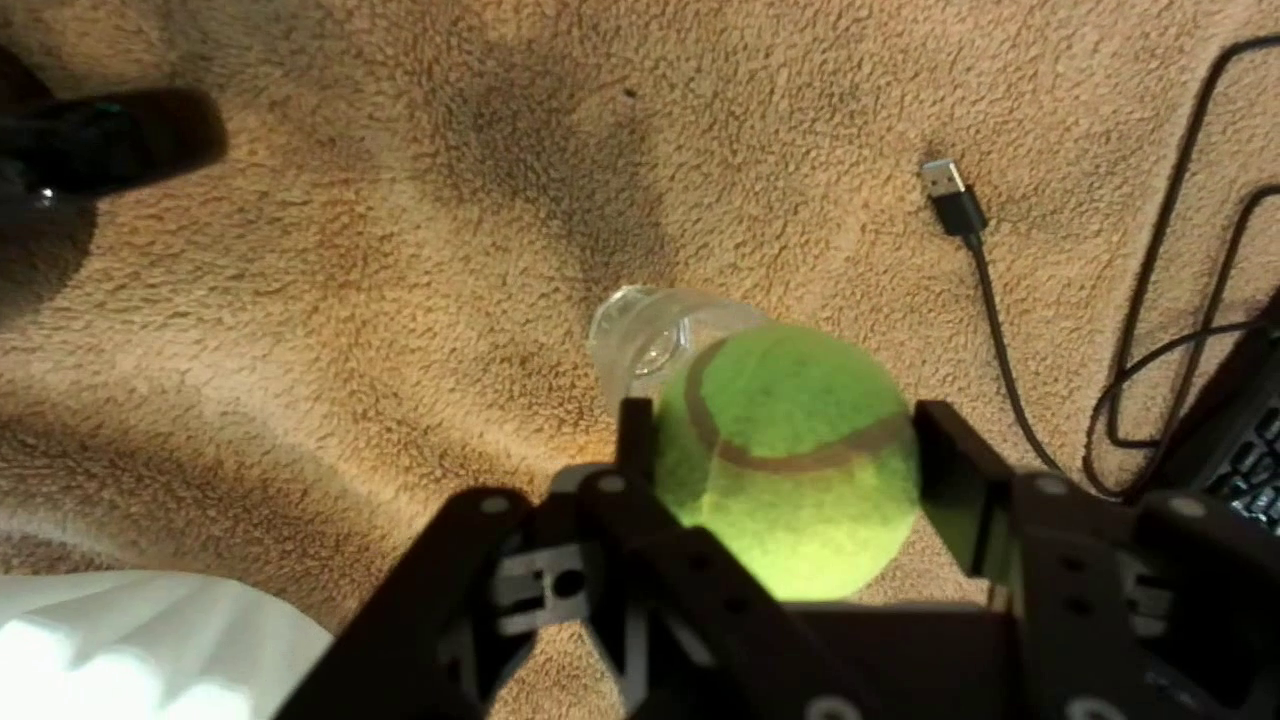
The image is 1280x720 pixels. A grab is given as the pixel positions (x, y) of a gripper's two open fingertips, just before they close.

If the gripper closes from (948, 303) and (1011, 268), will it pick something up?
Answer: Yes

